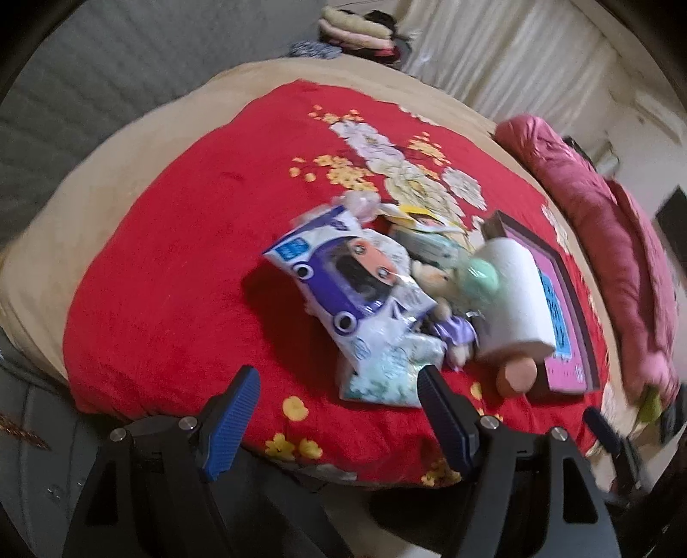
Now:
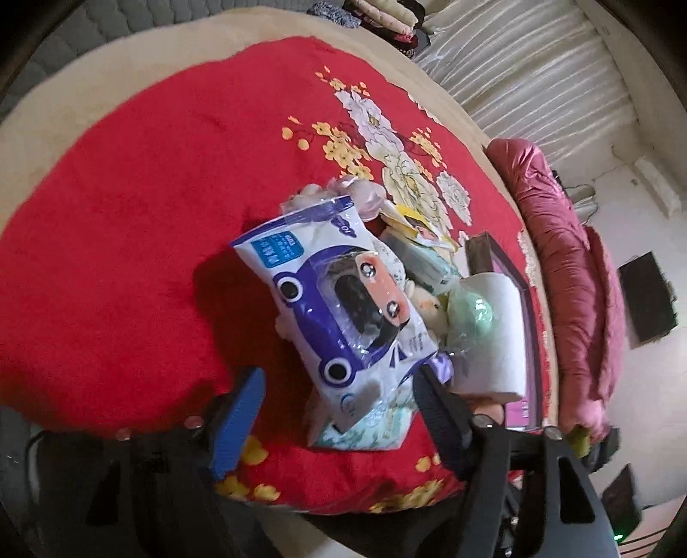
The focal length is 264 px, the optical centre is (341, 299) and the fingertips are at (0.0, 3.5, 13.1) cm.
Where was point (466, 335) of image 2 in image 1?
[475, 296]
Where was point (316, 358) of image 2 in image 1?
[328, 315]
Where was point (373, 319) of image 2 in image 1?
[368, 281]
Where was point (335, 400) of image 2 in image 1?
[349, 347]
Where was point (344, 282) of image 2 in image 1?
[342, 260]
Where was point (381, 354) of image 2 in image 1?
[380, 307]
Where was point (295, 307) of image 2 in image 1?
[308, 282]
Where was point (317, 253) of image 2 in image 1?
[320, 245]
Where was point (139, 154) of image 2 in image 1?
[180, 211]
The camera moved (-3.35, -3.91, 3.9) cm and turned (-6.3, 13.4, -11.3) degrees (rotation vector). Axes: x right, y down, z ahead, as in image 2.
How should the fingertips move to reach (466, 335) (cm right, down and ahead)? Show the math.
Match in image 1: (475, 296)
Lens distortion: small
Without the rotation = (475, 296) rotated by (6.3, -13.4, 11.3) degrees = (406, 287)
Disparity in x = 406 − 466 = -60 px
Pixels from centre = 406 − 341 = 65 px
Depth = (focal length × move right − pixels from centre × move ahead) ÷ disparity = (264 × (-3.35) − 65 × 3.9) ÷ (-60) = (-884.4 − 253.5) ÷ (-60) = -1137.9 ÷ (-60) = 19.0 cm
Right of the camera ≈ 9.8 cm
Down from the camera ≈ 2.8 cm
From the fingertips = (right, down, depth) − fingertips = (9.8, 2.8, 19.0) − (0.0, 3.5, 13.1) = (9.8, -0.7, 5.9) cm
Between the fingers? no
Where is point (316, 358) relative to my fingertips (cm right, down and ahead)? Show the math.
Match in image 1: (328, 315)
Lens distortion: small
Without the rotation = (328, 315) rotated by (6.3, -13.4, 11.3) degrees = (264, 277)
Disparity in y = 277 − 358 = -81 px
Pixels from centre = 277 − 299 = -22 px
Depth = (focal length × move down − pixels from centre × move ahead) ÷ disparity = (264 × (-3.91) − (-22) × 3.9) ÷ (-81) = (-1032.24 − (-85.8)) ÷ (-81) = -946.44 ÷ (-81) = 11.7 cm
Right of the camera = (x − centre x) × depth ÷ focal length = (316 − 341) × 11.7 ÷ 264 = -1.1 cm
Down from the camera = (y − centre y) × depth ÷ focal length = (358 − 299) × 11.7 ÷ 264 = 2.6 cm
From the fingertips = (right, down, depth) − fingertips = (-1.1, 2.6, 11.7) − (0.0, 3.5, 13.1) = (-1.1, -0.9, -1.4) cm
Between the fingers? maybe
